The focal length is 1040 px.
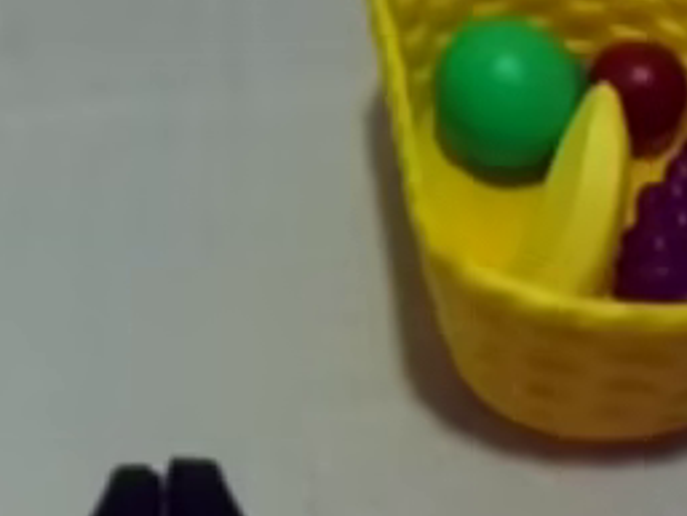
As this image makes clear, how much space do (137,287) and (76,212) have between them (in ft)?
0.17

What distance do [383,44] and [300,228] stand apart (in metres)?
0.11

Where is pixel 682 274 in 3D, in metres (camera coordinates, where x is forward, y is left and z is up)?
(0.366, -0.124, -0.006)

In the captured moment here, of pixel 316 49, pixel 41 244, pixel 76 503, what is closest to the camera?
pixel 76 503

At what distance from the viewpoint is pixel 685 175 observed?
0.42 meters

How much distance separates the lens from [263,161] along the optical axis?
1.532 feet

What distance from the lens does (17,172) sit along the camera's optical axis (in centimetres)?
46.4

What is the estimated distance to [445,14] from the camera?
44.8 cm

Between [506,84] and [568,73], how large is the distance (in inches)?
1.16

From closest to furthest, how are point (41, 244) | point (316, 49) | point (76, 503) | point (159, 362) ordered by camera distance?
point (76, 503)
point (159, 362)
point (41, 244)
point (316, 49)

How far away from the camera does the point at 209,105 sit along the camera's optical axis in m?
0.49

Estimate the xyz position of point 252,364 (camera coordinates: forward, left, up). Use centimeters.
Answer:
(40.0, 3.5, -4.1)

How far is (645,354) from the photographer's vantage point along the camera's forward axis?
0.30 meters

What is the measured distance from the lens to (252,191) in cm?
45.5

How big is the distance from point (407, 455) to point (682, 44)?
0.23 metres

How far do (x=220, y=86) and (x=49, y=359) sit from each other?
0.17 m

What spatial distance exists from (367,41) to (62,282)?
0.659 feet

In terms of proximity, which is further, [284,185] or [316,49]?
[316,49]

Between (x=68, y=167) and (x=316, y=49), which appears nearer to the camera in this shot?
(x=68, y=167)

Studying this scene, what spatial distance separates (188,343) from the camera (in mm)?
406

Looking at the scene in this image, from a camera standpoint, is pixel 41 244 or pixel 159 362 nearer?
pixel 159 362

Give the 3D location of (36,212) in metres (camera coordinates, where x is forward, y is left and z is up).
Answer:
(0.449, 0.136, 0.020)

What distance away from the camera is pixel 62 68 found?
50.9 cm
